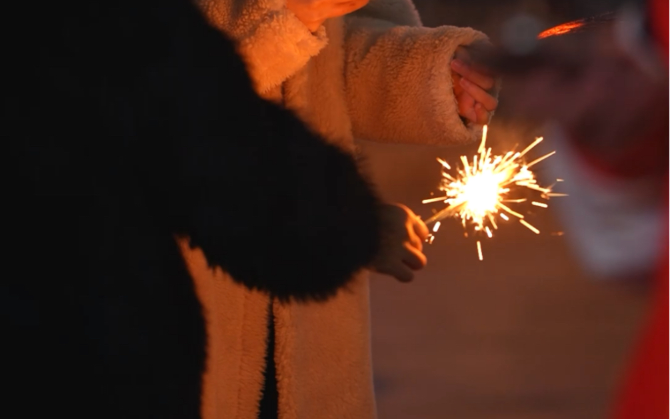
A ruler laid along the coat cuff at [446, 87] would read about 0.17 m.
